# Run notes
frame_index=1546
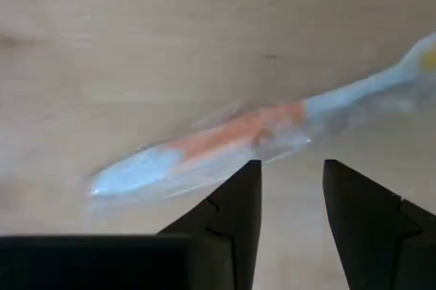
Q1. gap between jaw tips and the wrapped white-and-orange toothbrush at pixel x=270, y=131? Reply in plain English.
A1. 0.020 metres from the fingertips.

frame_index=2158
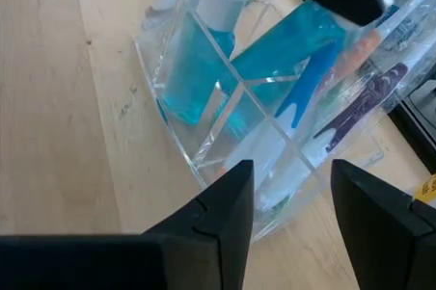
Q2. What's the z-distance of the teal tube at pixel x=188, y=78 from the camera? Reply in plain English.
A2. 0.178 metres from the camera.

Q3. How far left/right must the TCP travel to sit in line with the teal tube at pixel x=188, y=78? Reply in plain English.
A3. Maybe 0.053 metres to the left.

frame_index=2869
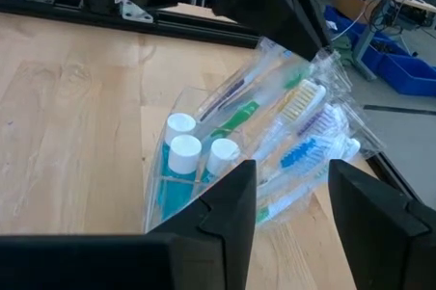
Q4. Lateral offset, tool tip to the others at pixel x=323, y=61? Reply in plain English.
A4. I'd say 0.029 metres to the right.

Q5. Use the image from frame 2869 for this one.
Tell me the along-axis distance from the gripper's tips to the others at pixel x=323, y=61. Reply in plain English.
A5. Estimated 0.106 metres.

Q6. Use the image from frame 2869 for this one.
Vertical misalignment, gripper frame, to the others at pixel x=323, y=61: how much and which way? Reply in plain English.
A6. Shift 0.020 metres up to line up.

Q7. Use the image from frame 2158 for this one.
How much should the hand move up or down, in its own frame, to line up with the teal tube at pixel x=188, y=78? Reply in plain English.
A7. Move 0.014 metres up.

